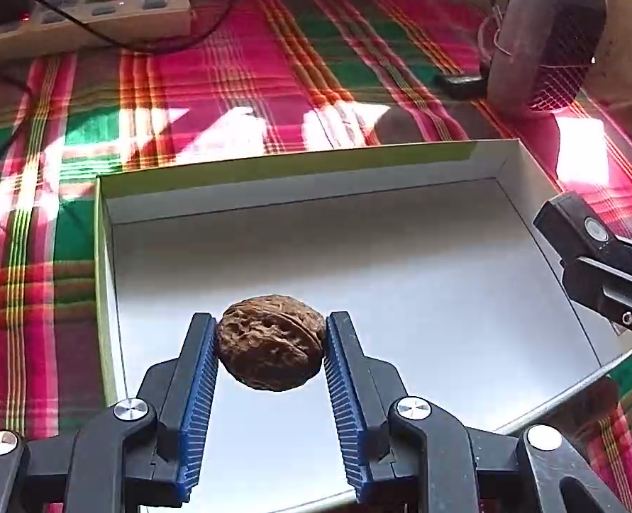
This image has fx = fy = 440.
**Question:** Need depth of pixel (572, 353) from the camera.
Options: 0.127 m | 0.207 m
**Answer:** 0.207 m

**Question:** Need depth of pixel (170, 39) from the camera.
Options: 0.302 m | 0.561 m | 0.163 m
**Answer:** 0.302 m

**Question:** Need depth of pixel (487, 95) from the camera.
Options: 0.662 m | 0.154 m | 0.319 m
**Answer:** 0.319 m

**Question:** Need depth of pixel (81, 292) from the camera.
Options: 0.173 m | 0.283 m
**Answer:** 0.173 m

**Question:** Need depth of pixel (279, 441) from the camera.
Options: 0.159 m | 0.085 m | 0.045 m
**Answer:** 0.159 m

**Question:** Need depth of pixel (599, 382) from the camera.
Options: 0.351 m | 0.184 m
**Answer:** 0.184 m

